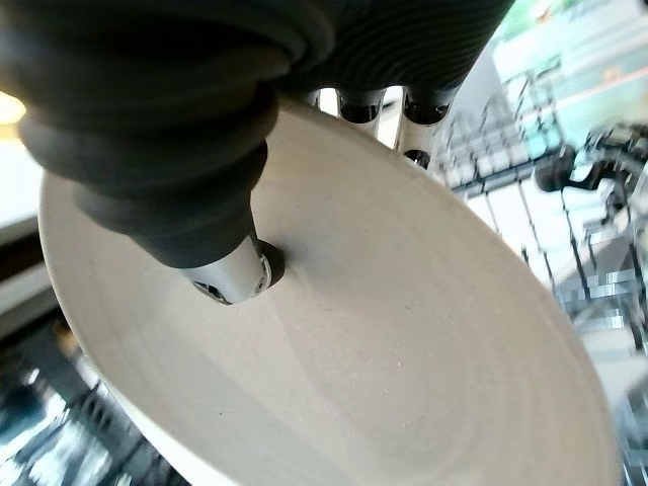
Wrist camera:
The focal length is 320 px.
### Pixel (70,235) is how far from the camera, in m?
0.144 metres

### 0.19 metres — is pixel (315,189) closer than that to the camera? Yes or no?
yes

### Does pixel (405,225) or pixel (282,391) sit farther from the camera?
pixel (282,391)

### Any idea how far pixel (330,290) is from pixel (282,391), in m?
0.072 metres

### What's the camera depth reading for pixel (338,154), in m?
0.080 metres

